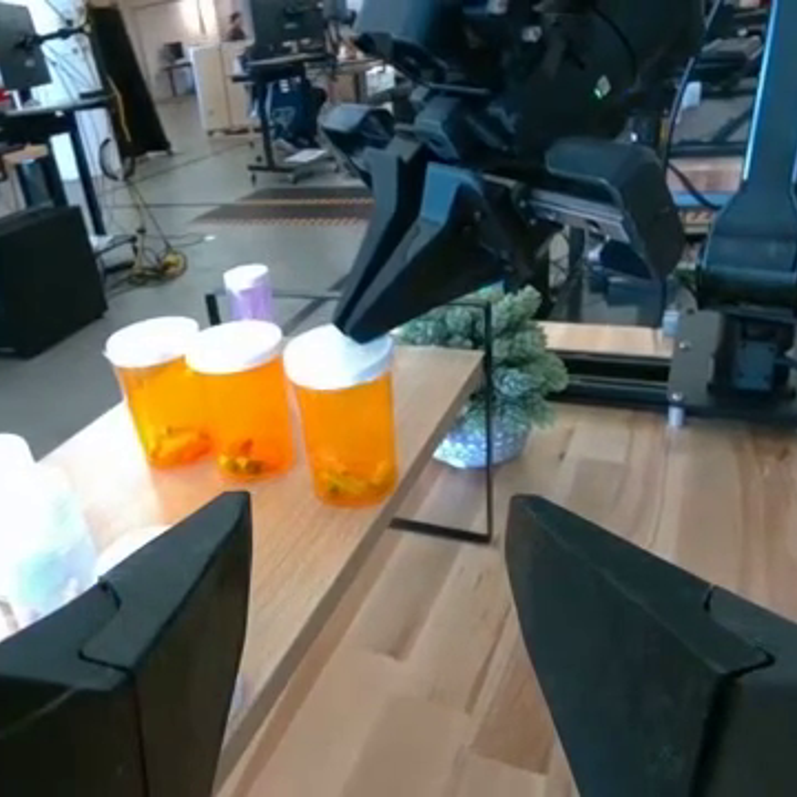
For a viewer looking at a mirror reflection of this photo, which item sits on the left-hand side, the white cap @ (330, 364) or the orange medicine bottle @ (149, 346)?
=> the white cap
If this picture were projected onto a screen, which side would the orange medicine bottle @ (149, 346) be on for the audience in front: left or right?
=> left
